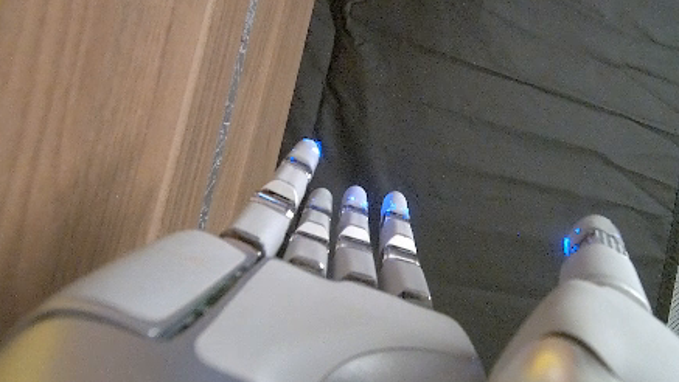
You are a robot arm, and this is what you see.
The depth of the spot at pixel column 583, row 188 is 612 millimeters.
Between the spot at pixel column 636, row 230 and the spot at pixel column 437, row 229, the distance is 418 millimeters.
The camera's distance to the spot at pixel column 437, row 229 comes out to 609 millimeters.
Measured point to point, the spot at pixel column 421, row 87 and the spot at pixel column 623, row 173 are 441 millimeters apart.
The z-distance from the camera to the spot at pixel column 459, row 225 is 608 millimeters.
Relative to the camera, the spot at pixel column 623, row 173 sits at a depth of 614 millimeters.
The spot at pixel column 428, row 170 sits 612 millimeters from the camera.
